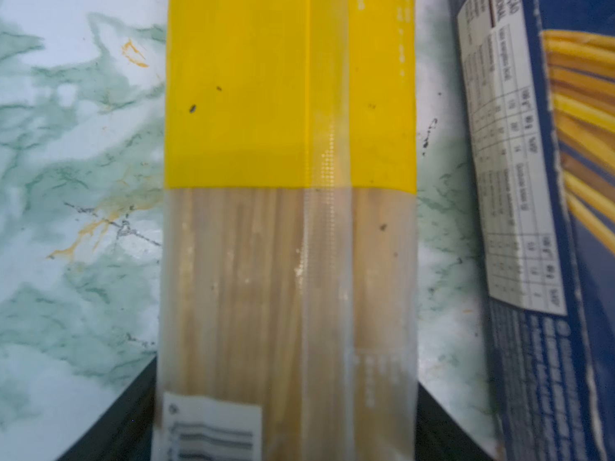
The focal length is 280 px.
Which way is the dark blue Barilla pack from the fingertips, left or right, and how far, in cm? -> 8.3 centimetres right or so.
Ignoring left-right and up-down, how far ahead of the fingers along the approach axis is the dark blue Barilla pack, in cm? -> Close to 3.0 centimetres.
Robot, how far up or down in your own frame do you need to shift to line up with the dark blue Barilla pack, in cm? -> A correction of 9.3 centimetres up.
